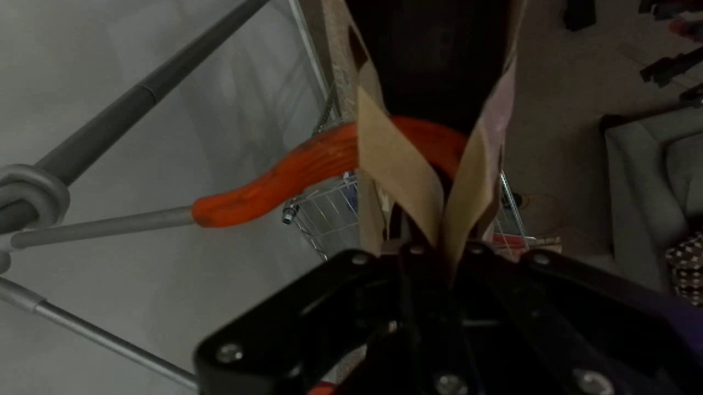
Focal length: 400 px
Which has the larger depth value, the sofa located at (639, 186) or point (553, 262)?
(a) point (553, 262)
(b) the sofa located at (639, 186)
(b) the sofa located at (639, 186)
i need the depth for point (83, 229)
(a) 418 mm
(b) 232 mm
(b) 232 mm
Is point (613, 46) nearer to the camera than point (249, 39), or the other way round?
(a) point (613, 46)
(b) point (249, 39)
(b) point (249, 39)
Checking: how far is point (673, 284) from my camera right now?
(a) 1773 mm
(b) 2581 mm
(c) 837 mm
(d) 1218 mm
(d) 1218 mm
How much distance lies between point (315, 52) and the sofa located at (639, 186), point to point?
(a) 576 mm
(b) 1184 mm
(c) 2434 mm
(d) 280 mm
(b) 1184 mm
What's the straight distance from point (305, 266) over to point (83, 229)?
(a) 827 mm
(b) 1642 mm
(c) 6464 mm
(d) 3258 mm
(a) 827 mm
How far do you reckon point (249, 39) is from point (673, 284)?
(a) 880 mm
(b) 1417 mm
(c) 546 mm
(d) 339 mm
(b) 1417 mm
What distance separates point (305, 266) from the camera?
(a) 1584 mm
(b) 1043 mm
(b) 1043 mm
